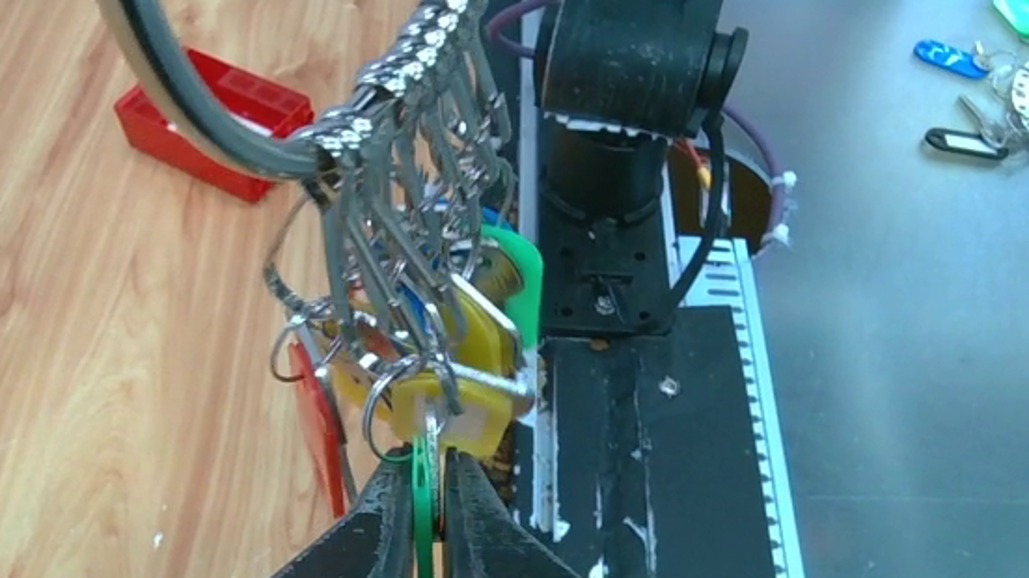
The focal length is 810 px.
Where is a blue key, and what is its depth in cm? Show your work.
Location: (953, 58)
Opposite edges: (915, 45), (987, 72)
Apparent size = √((987 - 915)² + (72 - 45)²) = 77 px
Physical size ≈ 4.8 cm
Distance = focal length · physical size / apparent size = 810 · 4.8 / 77 = 50.5 cm
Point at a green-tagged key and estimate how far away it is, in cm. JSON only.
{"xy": [1018, 6], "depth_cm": 56.0}
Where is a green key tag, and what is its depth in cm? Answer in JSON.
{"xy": [420, 487], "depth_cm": 12.9}
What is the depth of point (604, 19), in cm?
34.5
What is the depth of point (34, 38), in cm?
55.2
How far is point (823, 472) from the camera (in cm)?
38.2
